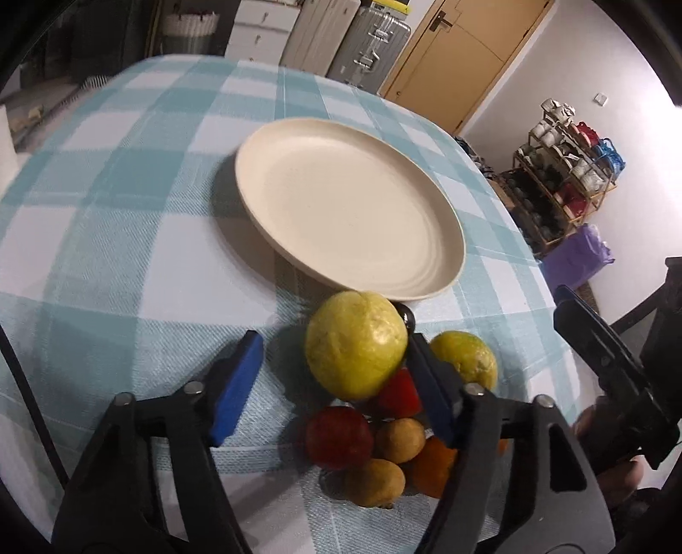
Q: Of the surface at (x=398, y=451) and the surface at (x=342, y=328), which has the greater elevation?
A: surface at (x=342, y=328)
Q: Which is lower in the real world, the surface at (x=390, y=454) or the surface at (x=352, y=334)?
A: surface at (x=390, y=454)
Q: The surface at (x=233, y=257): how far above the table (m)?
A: 0.000
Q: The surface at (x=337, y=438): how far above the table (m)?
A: 0.027
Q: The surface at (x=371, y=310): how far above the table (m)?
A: 0.047
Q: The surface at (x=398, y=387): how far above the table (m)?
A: 0.026
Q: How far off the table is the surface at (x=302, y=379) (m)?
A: 0.000
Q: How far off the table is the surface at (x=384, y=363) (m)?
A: 0.042
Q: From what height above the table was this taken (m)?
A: 0.131
